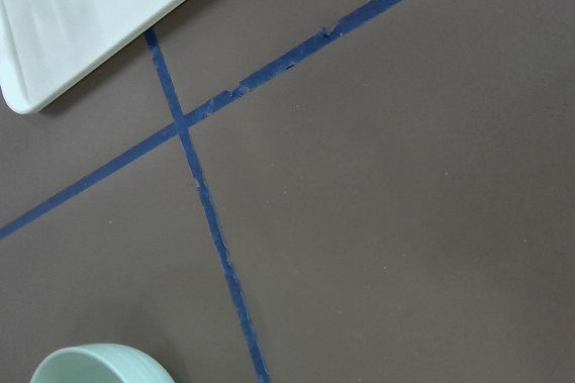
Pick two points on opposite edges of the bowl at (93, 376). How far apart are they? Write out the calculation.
Physical span: about 10.2 cm
Edge pixels: (32, 377), (170, 377)
Span in the image = 170 - 32 = 138 px
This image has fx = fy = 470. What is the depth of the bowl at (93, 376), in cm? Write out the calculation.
Distance = focal length * physical span / span in the image = 470 * 10.2 / 138 = 34.7 cm
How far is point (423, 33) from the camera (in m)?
0.26
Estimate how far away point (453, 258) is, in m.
0.26
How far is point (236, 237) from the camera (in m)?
0.32
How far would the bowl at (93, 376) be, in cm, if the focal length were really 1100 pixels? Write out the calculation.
Distance = focal length * physical span / span in the image = 1100 * 10.2 / 138 = 81.3 cm
